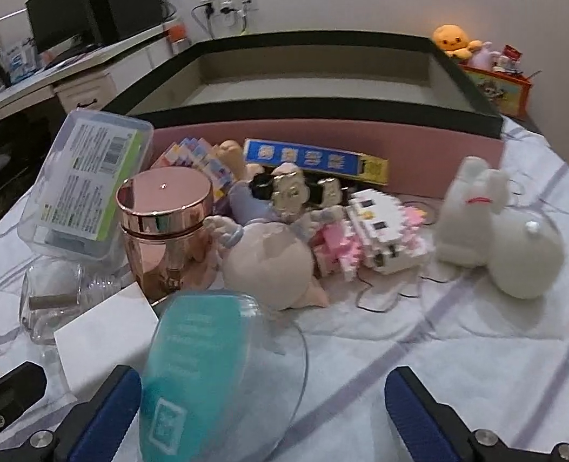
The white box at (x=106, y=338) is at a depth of 0.120 m.
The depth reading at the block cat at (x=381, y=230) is 0.145 m.
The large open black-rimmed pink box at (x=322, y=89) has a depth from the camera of 0.326 m.
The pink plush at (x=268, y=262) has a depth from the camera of 0.131 m.
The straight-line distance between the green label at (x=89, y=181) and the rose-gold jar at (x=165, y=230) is 0.070 m.
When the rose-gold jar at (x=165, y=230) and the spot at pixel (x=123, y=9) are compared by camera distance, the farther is the spot at pixel (x=123, y=9).
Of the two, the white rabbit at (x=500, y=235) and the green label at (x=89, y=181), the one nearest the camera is the white rabbit.
